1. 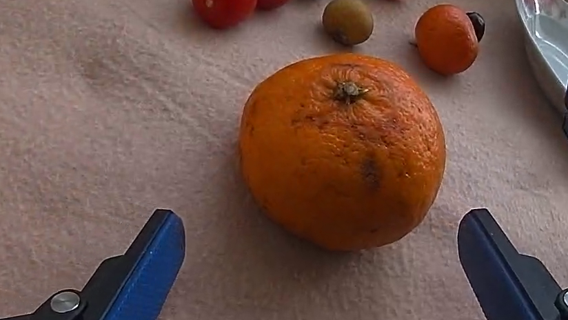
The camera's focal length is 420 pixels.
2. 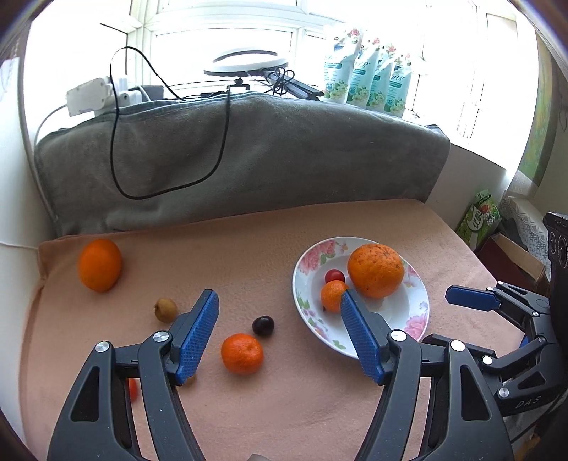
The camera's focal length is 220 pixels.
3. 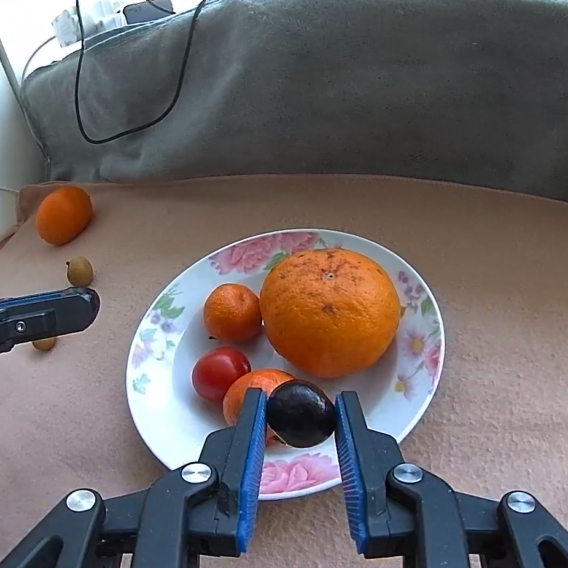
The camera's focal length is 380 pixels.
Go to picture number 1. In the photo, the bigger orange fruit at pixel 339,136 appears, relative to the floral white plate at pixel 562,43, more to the left.
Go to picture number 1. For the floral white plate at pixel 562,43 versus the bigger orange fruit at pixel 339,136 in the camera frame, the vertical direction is up.
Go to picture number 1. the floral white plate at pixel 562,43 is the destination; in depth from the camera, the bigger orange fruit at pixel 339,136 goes farther
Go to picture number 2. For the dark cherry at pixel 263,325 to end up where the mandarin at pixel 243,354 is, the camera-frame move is 1.6 centimeters to the left, 1.3 centimeters down and 3.8 centimeters back.
